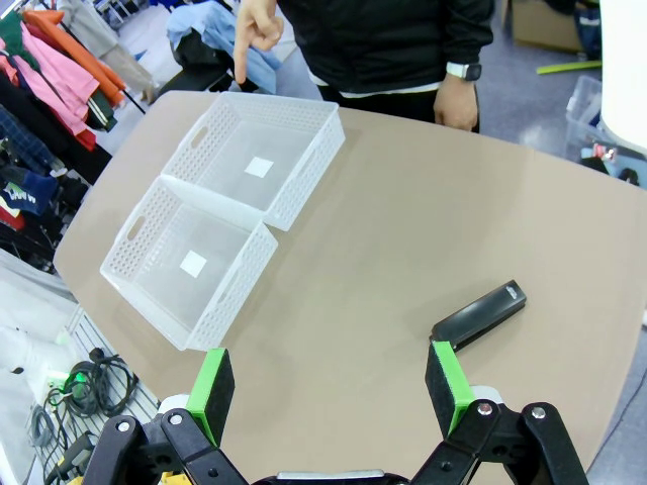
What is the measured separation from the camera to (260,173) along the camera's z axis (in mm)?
635

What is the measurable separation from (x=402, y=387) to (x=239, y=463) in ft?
0.796

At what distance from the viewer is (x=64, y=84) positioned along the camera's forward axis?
1335 mm

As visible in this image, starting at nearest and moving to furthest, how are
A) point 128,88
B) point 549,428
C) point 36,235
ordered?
point 549,428, point 36,235, point 128,88

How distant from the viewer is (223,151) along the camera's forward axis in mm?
703

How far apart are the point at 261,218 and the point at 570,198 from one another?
426 mm

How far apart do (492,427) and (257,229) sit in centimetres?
43.0

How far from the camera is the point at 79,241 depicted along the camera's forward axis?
2.603 feet

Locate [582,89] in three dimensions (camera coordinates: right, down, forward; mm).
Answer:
(1250, -781, 1334)

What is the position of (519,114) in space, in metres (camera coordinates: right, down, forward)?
(0.956, -0.669, 1.541)

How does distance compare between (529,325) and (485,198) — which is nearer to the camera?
(529,325)

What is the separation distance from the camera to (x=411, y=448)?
36.7cm

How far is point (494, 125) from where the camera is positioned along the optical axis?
1567 mm

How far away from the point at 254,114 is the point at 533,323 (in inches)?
23.79

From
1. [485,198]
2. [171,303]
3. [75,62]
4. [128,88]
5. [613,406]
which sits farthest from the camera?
[128,88]

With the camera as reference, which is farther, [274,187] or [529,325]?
[274,187]

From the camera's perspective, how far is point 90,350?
31.76 inches

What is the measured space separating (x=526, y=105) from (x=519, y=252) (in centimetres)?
154.8

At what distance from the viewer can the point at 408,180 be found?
0.519 metres

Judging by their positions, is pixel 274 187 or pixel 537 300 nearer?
pixel 537 300

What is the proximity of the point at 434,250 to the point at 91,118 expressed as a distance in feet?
6.306

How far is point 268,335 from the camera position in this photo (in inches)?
19.50

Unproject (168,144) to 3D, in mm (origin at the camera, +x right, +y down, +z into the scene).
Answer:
(-376, -256, 807)
